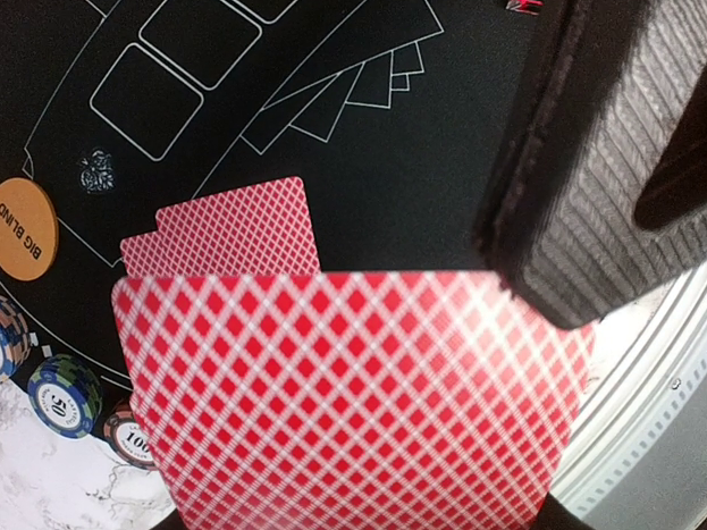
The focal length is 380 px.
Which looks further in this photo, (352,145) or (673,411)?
(673,411)

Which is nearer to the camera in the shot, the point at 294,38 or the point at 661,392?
the point at 294,38

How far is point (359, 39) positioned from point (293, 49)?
0.086 feet

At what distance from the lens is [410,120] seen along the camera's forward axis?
146mm

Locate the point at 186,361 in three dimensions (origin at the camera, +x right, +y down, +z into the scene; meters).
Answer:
(-0.020, 0.011, 0.041)

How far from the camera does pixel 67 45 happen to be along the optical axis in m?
0.118

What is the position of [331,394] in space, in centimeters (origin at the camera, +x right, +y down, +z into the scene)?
(-0.3, 1.5, 4.3)

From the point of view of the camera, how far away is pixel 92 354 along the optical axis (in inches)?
6.13

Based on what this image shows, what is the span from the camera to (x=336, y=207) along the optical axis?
152 mm

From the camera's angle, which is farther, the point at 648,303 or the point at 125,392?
the point at 648,303

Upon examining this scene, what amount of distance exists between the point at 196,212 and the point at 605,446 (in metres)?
0.306

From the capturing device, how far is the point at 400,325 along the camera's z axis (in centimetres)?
4.0

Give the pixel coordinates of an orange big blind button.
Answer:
(23, 228)

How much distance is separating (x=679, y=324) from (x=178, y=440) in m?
0.296

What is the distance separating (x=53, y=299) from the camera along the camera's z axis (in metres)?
0.146

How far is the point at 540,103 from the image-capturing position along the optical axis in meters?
0.034

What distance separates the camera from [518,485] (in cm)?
5.2

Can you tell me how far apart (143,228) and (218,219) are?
0.034m
